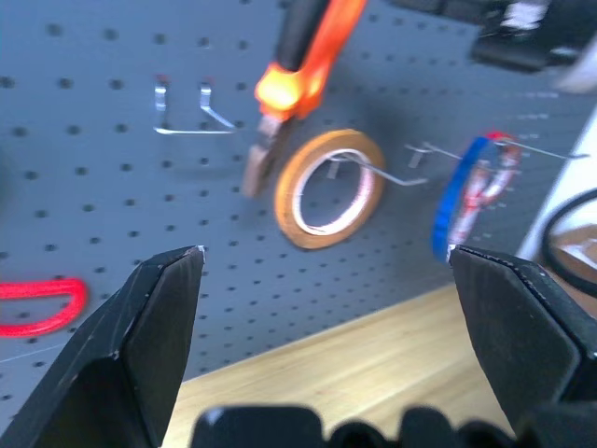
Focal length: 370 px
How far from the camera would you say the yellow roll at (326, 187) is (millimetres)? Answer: 307
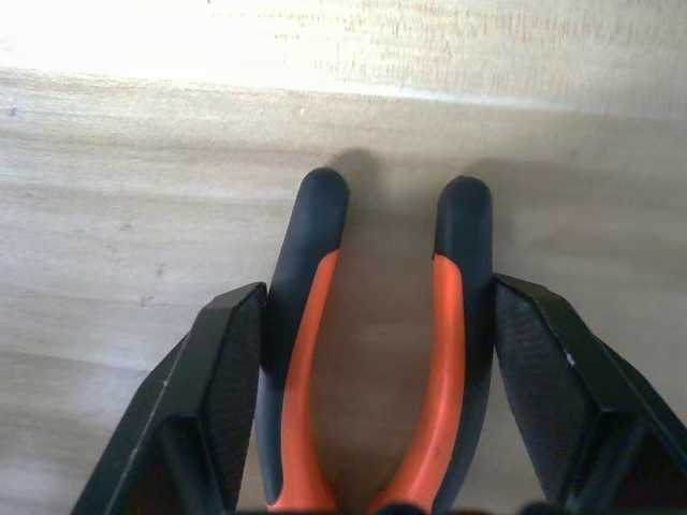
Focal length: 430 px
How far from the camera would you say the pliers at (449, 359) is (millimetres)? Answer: 90
